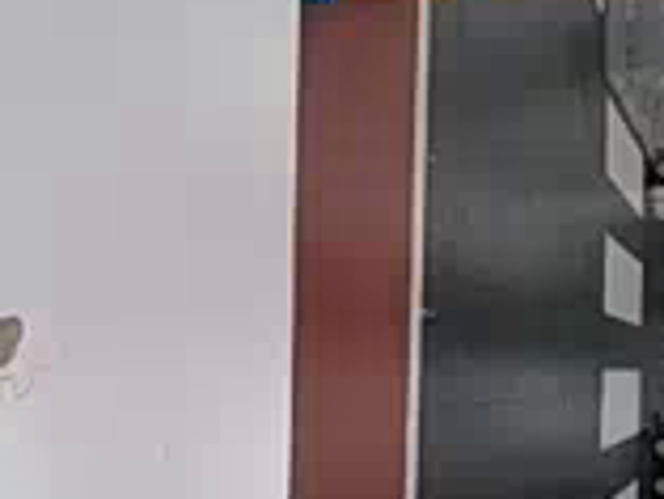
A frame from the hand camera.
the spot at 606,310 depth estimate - 6.34 m
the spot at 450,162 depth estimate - 3.37 m
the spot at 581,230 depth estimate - 5.66 m
